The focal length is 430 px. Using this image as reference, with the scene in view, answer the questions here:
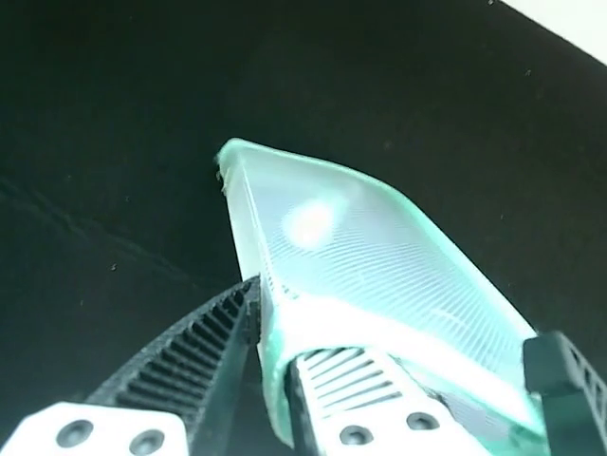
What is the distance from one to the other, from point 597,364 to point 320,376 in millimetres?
333

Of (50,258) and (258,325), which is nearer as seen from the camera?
(258,325)

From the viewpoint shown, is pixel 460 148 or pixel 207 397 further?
pixel 460 148

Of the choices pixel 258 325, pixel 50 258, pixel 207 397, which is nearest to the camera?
pixel 207 397

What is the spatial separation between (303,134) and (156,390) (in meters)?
0.221

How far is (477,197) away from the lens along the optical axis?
307 millimetres

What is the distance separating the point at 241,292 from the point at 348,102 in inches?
7.78

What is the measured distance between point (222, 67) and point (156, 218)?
10.4 centimetres

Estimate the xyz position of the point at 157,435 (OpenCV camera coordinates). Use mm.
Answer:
(-22, 35, 72)

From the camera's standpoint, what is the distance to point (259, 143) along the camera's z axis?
0.279 meters

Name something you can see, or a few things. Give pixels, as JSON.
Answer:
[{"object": "pouch", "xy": [361, 256]}]

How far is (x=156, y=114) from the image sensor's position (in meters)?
0.268

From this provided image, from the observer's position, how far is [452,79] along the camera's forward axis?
0.307m

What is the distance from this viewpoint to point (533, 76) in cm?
31.9

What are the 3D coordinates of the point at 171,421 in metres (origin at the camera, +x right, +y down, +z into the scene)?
(-0.021, 0.034, 0.073)

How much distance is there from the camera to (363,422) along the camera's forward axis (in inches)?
2.97

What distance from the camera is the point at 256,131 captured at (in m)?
0.279

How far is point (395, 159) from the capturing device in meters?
0.297
